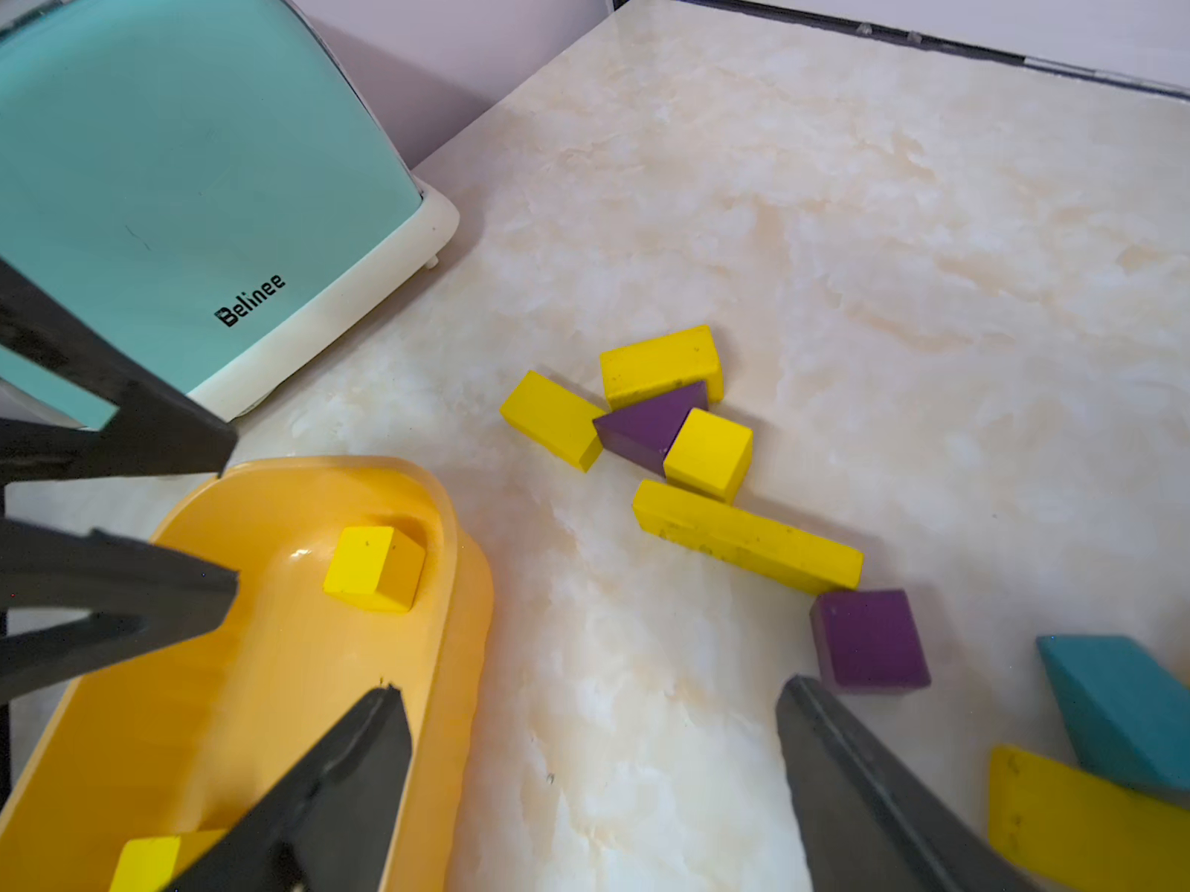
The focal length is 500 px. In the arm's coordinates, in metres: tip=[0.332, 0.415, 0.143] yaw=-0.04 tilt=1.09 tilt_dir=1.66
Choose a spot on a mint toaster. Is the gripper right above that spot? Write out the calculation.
Mint toaster: at (152, 178)
Where the gripper would land: (671, 759)
Error right in the image ~ -0.234 m
Error up in the image ~ 0.233 m
Image right, in the arm's axes = (cos(yaw), sin(yaw)) = (cos(-0.04), sin(-0.04)) = (0.999, -0.040)
Image up, in the arm's axes = (-sin(yaw), cos(yaw)) = (0.040, 0.999)
Move = error right * image right + error up * image up = -0.234 * (0.999, -0.040) + 0.233 * (0.040, 0.999) = (-0.224, 0.242) m
Target = tip + move = (0.332, 0.415) + (-0.224, 0.242) = (0.108, 0.657) m
Length of the move = sqrt((-0.224)**2 + 0.242**2) = 0.330 m
Lined up (within 0.02 m)? 0.330 >= 0.02, so no
